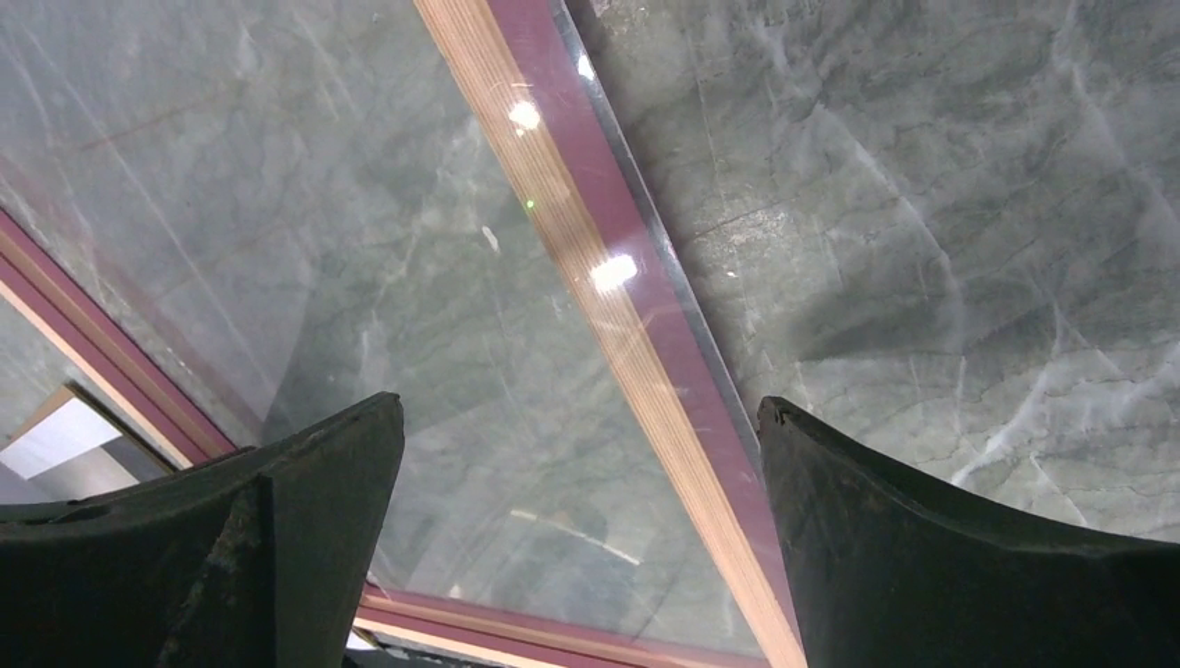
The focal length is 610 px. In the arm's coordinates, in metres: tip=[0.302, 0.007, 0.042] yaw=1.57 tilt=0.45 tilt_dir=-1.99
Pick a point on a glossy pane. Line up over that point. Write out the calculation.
Glossy pane: at (252, 177)
Going straight down, the gripper lands at: (626, 332)
Error right in the image ≈ -0.133 m
Error up in the image ≈ 0.022 m
Image right, in the arm's axes = (cos(yaw), sin(yaw)) = (cos(1.57), sin(1.57)) = (0.001, 1.000)
Image up, in the arm's axes = (-sin(yaw), cos(yaw)) = (-1.000, 0.001)
Move = error right · image right + error up · image up = -0.133 · (0.001, 1.000) + 0.022 · (-1.000, 0.001) = (-0.022, -0.133) m
New position = tip + move = (0.302, 0.007) + (-0.022, -0.133) = (0.280, -0.126) m
Length of the move = √((-0.022)² + (-0.133)²) = 0.135 m
Lined up before the move (within 0.02 m)? 0.135 ≥ 0.02, so no
